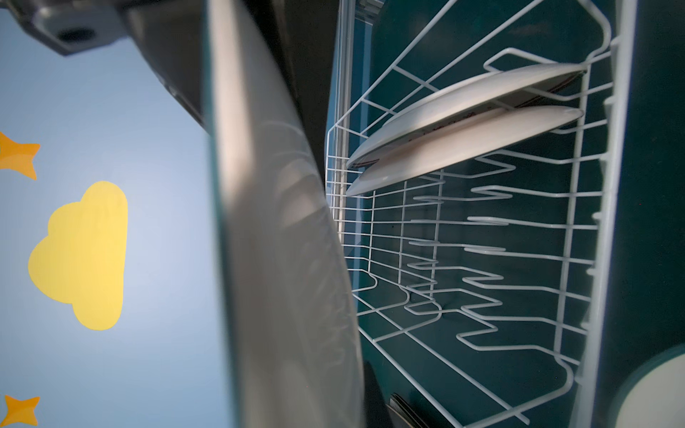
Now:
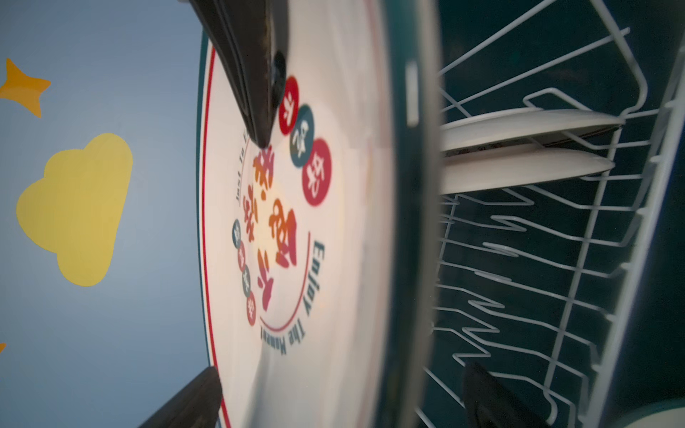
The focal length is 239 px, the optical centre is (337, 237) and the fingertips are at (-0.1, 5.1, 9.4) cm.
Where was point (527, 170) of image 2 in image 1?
[497, 135]
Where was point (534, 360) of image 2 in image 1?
[543, 327]
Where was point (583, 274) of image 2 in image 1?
[575, 230]
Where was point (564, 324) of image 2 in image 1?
[564, 284]
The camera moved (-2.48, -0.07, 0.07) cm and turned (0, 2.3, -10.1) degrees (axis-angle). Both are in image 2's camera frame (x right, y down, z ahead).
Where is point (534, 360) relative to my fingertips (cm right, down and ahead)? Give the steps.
Same point in image 1: (543, 327)
Lens distortion: small
Corrected for the turn = (543, 327) rotated by (0, -2.3, 10.1) degrees = (509, 357)
Shift in x = 509 − 534 = -25 px
Pixels from centre = 509 − 337 = 172 px
Depth = (focal length × move right − pixels from centre × move ahead) / shift = (239 × (-2.48) − 172 × 0.07) / (-25) = (-592.72 − 12.04) / (-25) = -604.76 / (-25) = 24.2 cm
Right of the camera ≈ 20.1 cm
Down from the camera ≈ 11.4 cm
From the fingertips = (right, down, depth) − fingertips = (20.1, 11.4, 24.2) − (-0.1, 5.1, 9.4) = (20.2, 6.3, 14.8) cm
Is that point where the fingertips would close? no
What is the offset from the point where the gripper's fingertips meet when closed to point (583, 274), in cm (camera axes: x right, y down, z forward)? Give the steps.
Same point in image 1: (575, 230)
Lens distortion: small
Corrected for the turn = (575, 230) rotated by (0, -2.3, 10.1) degrees = (554, 270)
Shift in x = 554 − 583 = -29 px
Pixels from centre = 554 − 337 = 217 px
Depth = (focal length × move right − pixels from centre × move ahead) / shift = (239 × (-2.48) − 217 × 0.07) / (-29) = (-592.72 − 15.19) / (-29) = -607.91 / (-29) = 21.0 cm
Right of the camera ≈ 21.7 cm
Down from the camera ≈ 2.8 cm
From the fingertips = (right, down, depth) − fingertips = (21.7, 2.8, 21.0) − (-0.1, 5.1, 9.4) = (21.8, -2.3, 11.6) cm
Is that point where the fingertips would close? no
